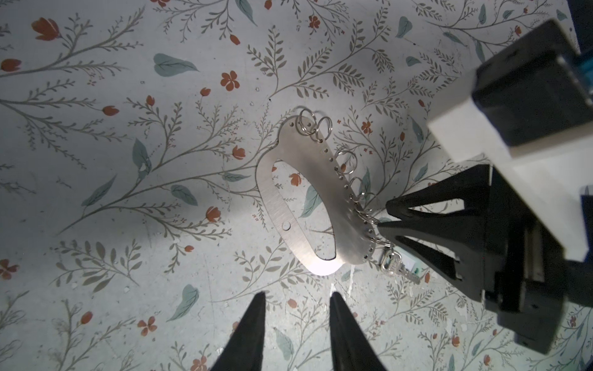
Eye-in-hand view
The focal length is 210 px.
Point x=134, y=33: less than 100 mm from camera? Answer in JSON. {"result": false}
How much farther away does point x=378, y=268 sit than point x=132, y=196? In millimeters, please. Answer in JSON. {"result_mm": 60}
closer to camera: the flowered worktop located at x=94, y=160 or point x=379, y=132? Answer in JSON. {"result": "flowered worktop located at x=94, y=160"}
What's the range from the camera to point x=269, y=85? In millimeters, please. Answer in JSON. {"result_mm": 196}
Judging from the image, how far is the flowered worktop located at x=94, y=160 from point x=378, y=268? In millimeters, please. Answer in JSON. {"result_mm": 262}
